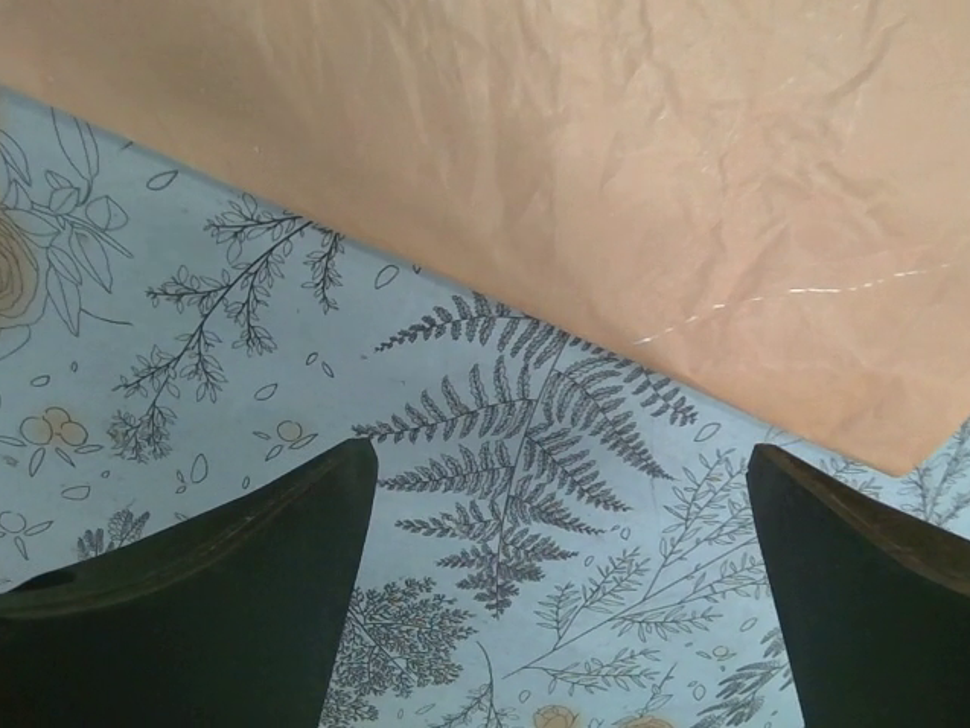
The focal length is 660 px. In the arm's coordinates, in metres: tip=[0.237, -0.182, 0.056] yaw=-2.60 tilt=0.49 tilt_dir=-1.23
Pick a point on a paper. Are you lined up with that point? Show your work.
Paper: pixel (815, 165)
Where the gripper would land: (549, 368)
Gap right in the picture: about 0.072 m
Gap up in the picture: about 0.058 m
Picture right, in the arm's axes = (cos(yaw), sin(yaw)) = (cos(-2.60), sin(-2.60)) = (-0.857, -0.516)
Picture up, in the arm's axes = (-sin(yaw), cos(yaw)) = (0.516, -0.857)
Move = gap right * picture right + gap up * picture up = 0.072 * (-0.857, -0.516) + 0.058 * (0.516, -0.857) = (-0.032, -0.087) m
New position = tip + move = (0.237, -0.182) + (-0.032, -0.087) = (0.205, -0.269) m
Length of the move = sqrt((-0.032)^2 + (-0.087)^2) = 0.093 m
Lined up (within 0.02 m)? 0.093 >= 0.02, so no
